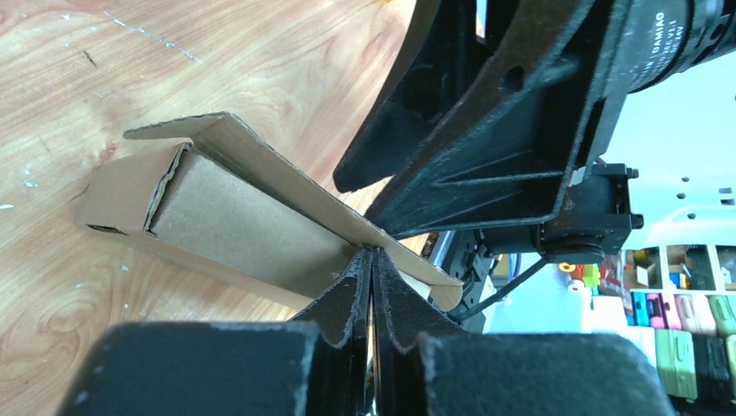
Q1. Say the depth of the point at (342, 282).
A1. 10.5 centimetres

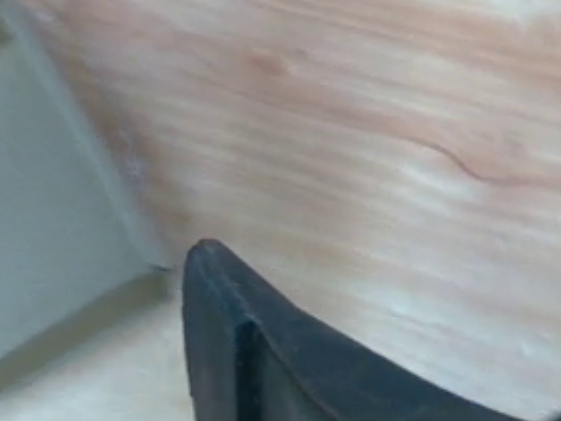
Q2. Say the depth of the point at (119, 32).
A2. 24.7 centimetres

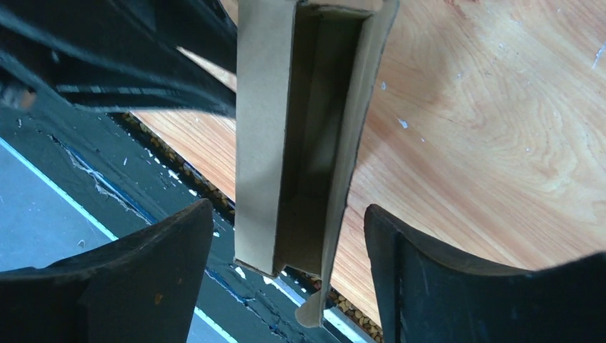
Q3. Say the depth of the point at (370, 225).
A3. 13.2 centimetres

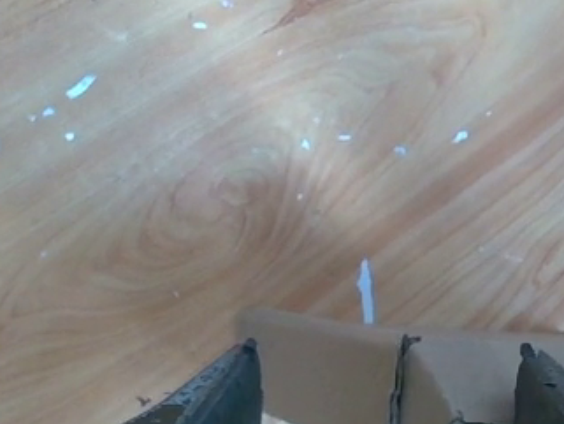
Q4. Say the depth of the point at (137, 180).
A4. 21.5 centimetres

